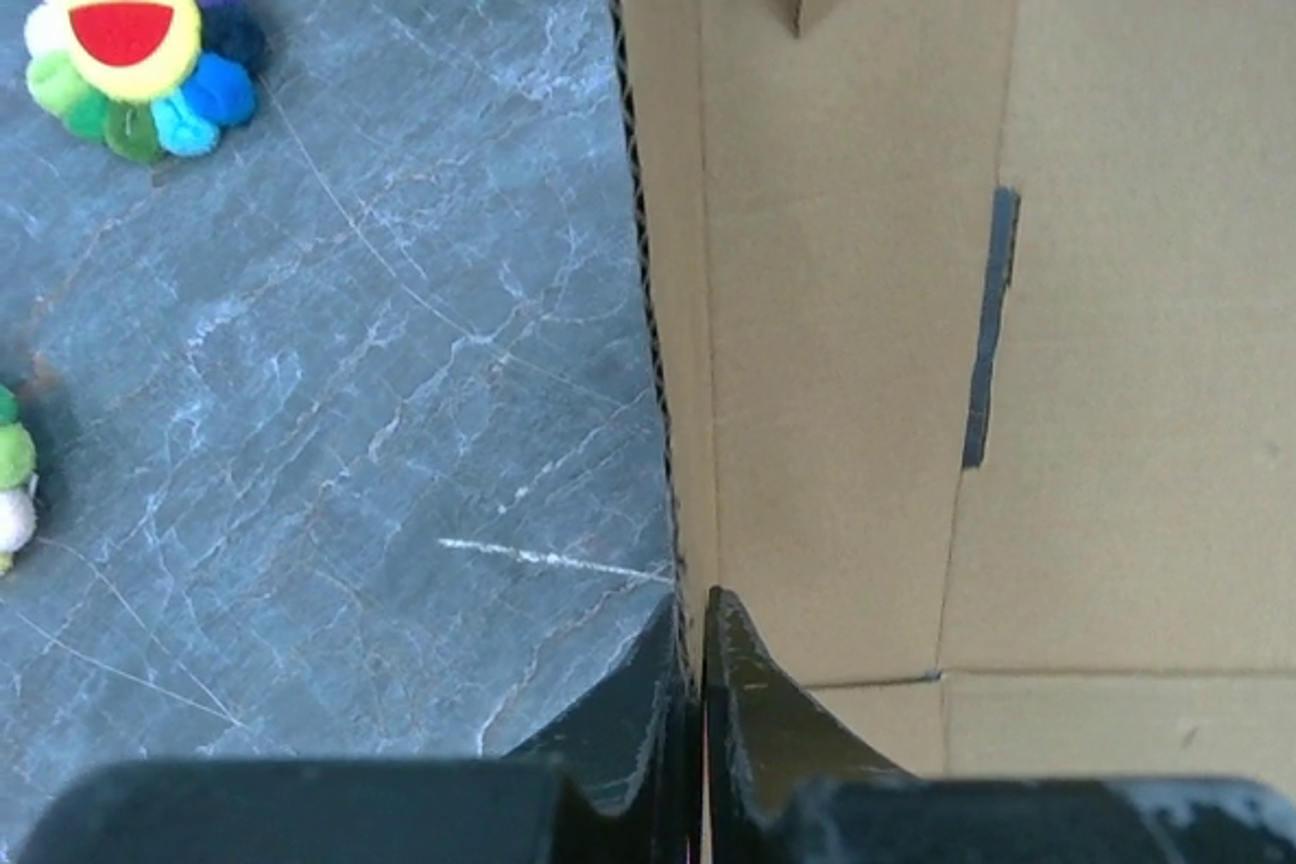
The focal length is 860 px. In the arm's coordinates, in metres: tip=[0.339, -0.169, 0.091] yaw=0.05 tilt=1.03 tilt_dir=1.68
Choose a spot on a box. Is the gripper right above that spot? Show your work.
Box: pixel (1107, 557)
Spot straight below the gripper: (735, 618)
Offset right in the image ≈ 0.090 m
Offset up in the image ≈ 0.013 m
Image right, in the arm's axes = (cos(yaw), sin(yaw)) = (cos(0.05), sin(0.05)) = (0.999, 0.050)
Image up, in the arm's axes = (-sin(yaw), cos(yaw)) = (-0.050, 0.999)
Move = offset right × image right + offset up × image up = 0.090 × (0.999, 0.050) + 0.013 × (-0.050, 0.999) = (0.089, 0.017) m
Target = tip + move = (0.339, -0.169) + (0.089, 0.017) = (0.428, -0.152) m
Length of the move = √(0.089² + 0.017²) = 0.091 m
Lined up (within 0.02 m)? 0.091 ≥ 0.02, so no
